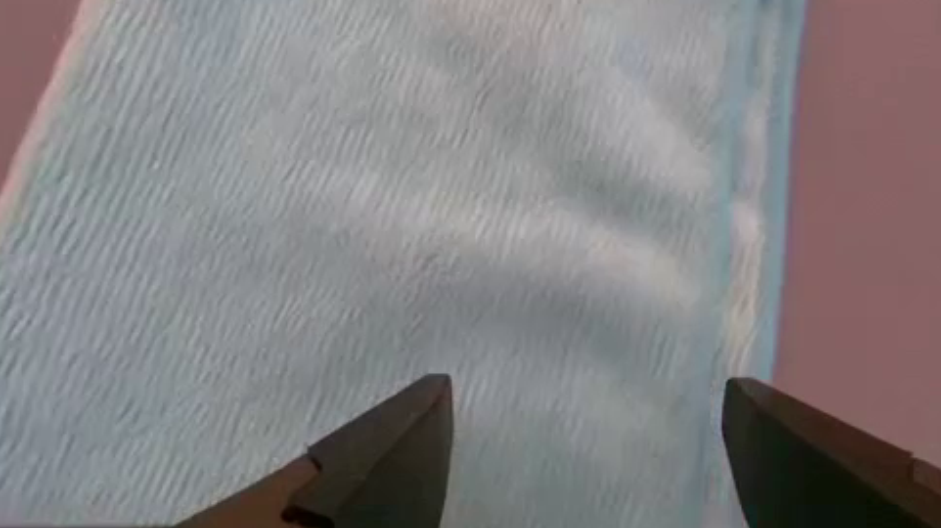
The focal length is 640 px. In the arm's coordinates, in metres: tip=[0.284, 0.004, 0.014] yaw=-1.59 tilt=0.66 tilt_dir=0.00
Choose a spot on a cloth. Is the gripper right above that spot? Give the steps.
Cloth: pixel (425, 196)
Spot straight below the gripper: (572, 423)
Error right in the picture ≈ -0.034 m
Error up in the picture ≈ 0.052 m
Picture right, in the arm's axes = (cos(yaw), sin(yaw)) = (cos(-1.59), sin(-1.59)) = (-0.019, -1.000)
Picture up, in the arm's axes = (-sin(yaw), cos(yaw)) = (1.000, -0.019)
Move = error right × picture right + error up × picture up = -0.034 × (-0.019, -1.000) + 0.052 × (1.000, -0.019) = (0.053, 0.033) m
New position = tip + move = (0.284, 0.004) + (0.053, 0.033) = (0.337, 0.037) m
Distance to move = √(0.053² + 0.033²) = 0.062 m
Lined up (within 0.02 m)? 0.062 ≥ 0.02, so no
